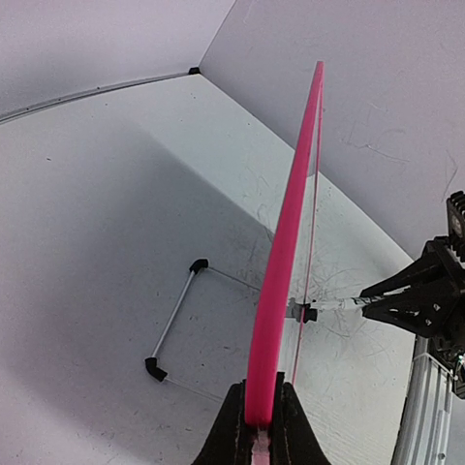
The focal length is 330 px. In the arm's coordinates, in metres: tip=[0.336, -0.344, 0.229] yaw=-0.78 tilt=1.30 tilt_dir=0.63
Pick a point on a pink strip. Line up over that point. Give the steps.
Pink strip: at (275, 290)
Where the gripper would land: (135, 449)
Offset right in the picture: about -0.018 m, after correcting for the viewing angle (in raw pixels, the point is right of the landing spot)
Offset up in the picture: about 0.010 m
Picture right, in the arm's axes = (cos(yaw), sin(yaw)) = (cos(-0.78), sin(-0.78)) = (0.711, -0.703)
Picture up, in the arm's axes = (-sin(yaw), cos(yaw)) = (0.703, 0.711)
Move = offset right * picture right + offset up * picture up = -0.018 * (0.711, -0.703) + 0.010 * (0.703, 0.711) = (-0.006, 0.020) m
New position = tip + move = (0.336, -0.344) + (-0.006, 0.020) = (0.330, -0.324) m
Distance to move = sqrt((-0.006)^2 + 0.020^2) = 0.021 m
Lined up before moving (within 0.02 m)? 0.021 >= 0.02, so no
